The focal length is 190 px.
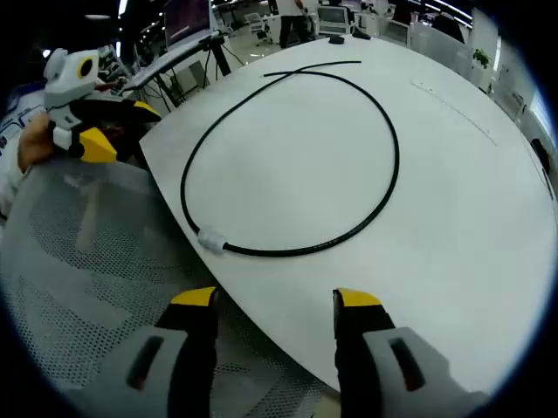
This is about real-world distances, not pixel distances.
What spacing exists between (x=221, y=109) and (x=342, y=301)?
0.408m

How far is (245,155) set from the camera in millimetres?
260

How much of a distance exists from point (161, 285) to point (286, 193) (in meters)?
0.178

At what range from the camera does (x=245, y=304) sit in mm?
161

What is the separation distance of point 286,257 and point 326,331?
84 mm

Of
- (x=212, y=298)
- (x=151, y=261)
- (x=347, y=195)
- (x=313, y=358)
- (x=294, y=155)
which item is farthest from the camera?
(x=294, y=155)

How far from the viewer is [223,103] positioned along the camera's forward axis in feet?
1.195

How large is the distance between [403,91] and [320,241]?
0.508 m

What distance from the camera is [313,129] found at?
10.80 inches

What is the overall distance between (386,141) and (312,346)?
0.985ft

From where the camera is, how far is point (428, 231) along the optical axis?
170mm

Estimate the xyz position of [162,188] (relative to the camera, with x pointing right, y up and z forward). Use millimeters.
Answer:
(-185, 34, 251)

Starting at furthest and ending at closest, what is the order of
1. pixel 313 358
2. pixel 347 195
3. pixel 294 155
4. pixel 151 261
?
pixel 294 155 → pixel 347 195 → pixel 151 261 → pixel 313 358

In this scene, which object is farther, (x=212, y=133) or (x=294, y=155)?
(x=212, y=133)

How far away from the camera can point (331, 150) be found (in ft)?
0.810

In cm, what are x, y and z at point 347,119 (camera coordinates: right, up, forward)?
(12.2, 16.0, 28.3)

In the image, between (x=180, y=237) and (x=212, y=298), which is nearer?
(x=212, y=298)

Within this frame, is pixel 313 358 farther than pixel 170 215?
No

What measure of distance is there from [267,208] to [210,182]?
0.095 meters

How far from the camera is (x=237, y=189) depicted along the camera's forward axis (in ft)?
0.754

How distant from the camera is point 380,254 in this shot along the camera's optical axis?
169mm

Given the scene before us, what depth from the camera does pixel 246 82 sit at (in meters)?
0.416

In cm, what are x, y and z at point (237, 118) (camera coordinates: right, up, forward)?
(-7.9, 17.5, 31.8)
